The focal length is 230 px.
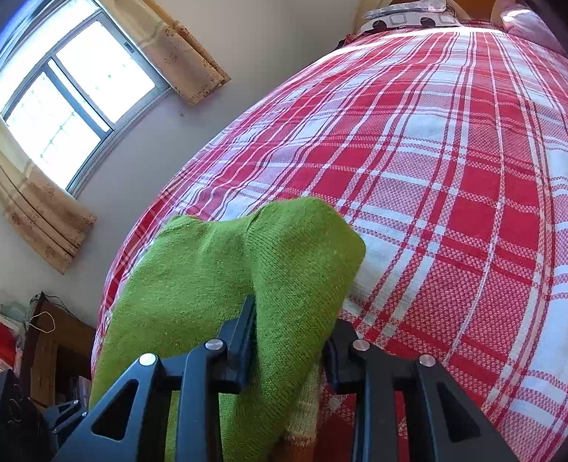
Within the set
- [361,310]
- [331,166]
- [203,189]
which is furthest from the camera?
[203,189]

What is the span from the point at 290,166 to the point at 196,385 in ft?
0.796

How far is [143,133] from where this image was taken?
1.071 metres

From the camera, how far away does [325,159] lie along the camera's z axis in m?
0.228

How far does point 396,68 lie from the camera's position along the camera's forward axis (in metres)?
0.306

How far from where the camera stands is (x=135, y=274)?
17.2 cm

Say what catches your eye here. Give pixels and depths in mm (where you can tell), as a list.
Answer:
- dark wooden cabinet [52, 349]
- plaid bedspread [448, 172]: 136 mm
- green garment [218, 268]: 146 mm

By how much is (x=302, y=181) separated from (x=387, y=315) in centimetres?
15.6

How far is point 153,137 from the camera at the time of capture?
1.114 meters

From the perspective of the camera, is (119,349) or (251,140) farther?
(251,140)

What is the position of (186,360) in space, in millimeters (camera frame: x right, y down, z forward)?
(-36, 47, 67)

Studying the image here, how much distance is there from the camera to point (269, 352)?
75mm

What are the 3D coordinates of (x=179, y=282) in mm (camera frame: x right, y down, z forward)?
(-78, 38, 152)

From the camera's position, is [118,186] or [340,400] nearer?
[340,400]

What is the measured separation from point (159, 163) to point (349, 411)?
1444mm

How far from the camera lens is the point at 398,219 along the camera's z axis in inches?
5.57

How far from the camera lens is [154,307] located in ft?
0.462

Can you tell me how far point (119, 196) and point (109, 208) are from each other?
0.096m
